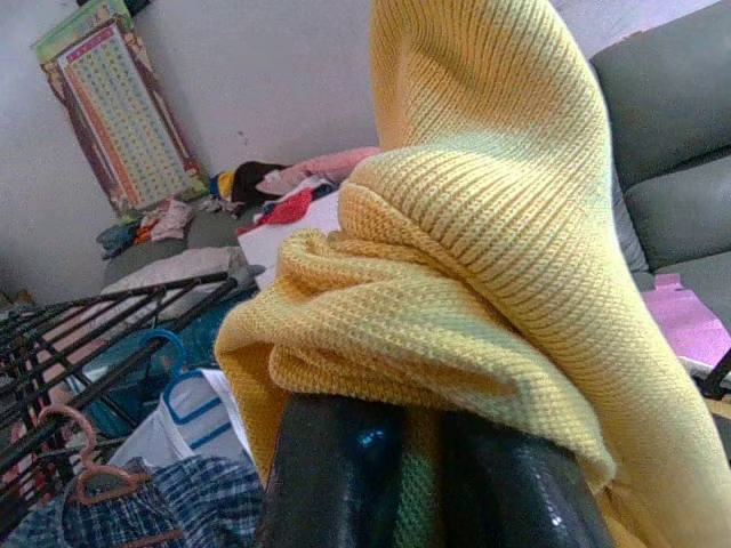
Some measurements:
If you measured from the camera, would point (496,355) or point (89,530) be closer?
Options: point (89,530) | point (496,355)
point (496,355)
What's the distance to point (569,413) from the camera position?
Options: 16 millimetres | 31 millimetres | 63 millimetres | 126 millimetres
63 millimetres
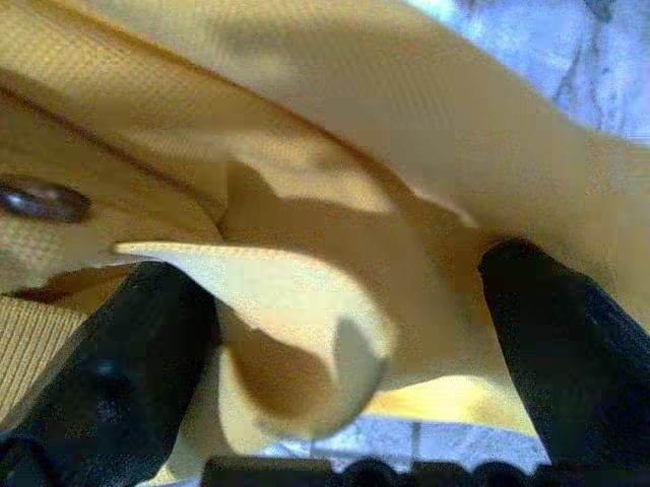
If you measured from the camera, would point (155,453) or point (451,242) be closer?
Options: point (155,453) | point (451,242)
point (155,453)
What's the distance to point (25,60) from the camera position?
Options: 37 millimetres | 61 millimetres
61 millimetres
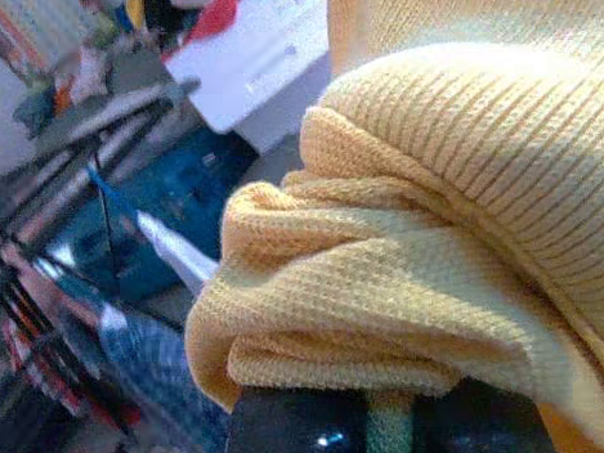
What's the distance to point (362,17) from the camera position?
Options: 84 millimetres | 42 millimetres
84 millimetres
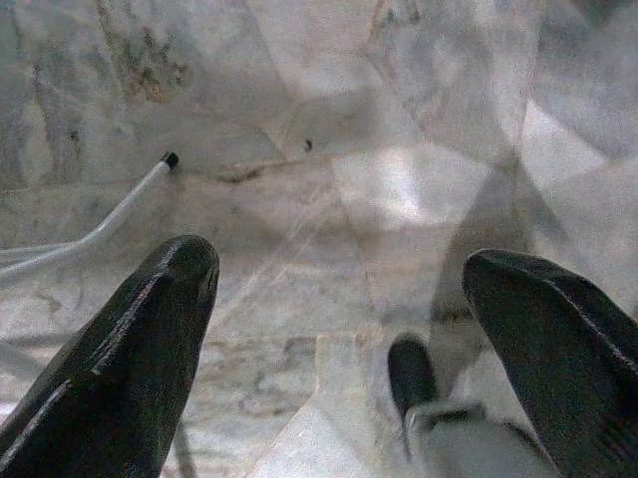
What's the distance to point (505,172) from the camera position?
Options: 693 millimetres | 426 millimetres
693 millimetres
